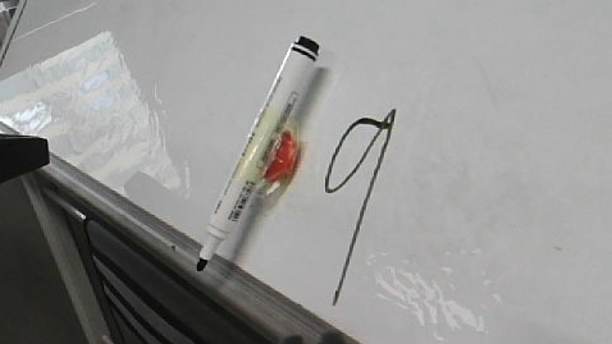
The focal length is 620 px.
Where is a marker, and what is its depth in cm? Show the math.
Location: (295, 76)
Edges: (202, 271), (311, 39)
Apparent size = sqrt((311 - 202)**2 + (271 - 39)**2) = 256 px
Physical size ~ 13.9 cm
Depth = focal length * physical size / apparent size = 620 * 13.9 / 256 = 33.7 cm
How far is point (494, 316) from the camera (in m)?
0.243
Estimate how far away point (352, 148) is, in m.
0.319
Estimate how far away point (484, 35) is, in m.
0.281
